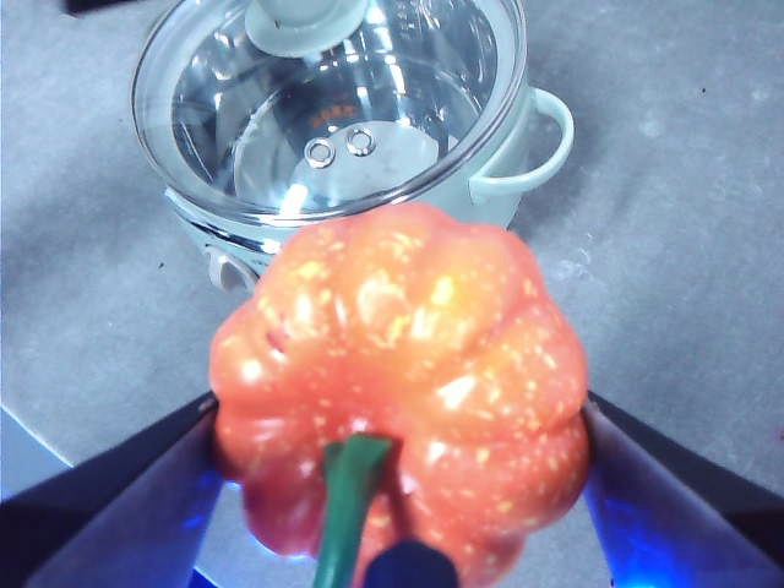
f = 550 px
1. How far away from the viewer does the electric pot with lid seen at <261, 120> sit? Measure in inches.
17.5
